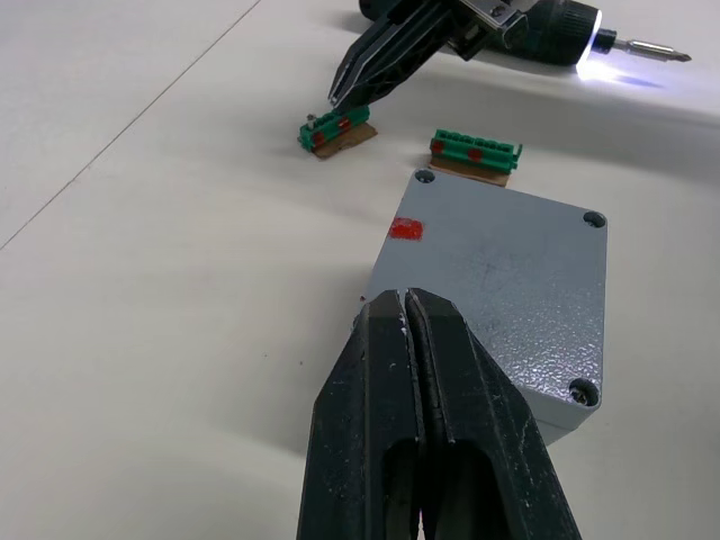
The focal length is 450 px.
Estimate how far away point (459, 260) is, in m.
0.14
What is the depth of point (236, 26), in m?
0.34
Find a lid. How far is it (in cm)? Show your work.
Pixel: (507, 293)
Edge pixels: (370, 275), (603, 335)
Span in the image = √((603 - 370)² + (335 - 275)²) = 241 px
Real span ≈ 7.1 cm
Depth = focal length × real span / span in the image = 450 × 7.1 / 241 = 13.3 cm
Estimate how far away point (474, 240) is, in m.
0.15
